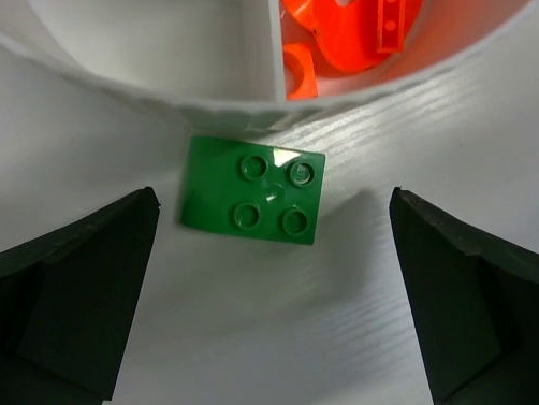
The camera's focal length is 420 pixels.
| gripper tip distance to the green lego | 1.1 centimetres |
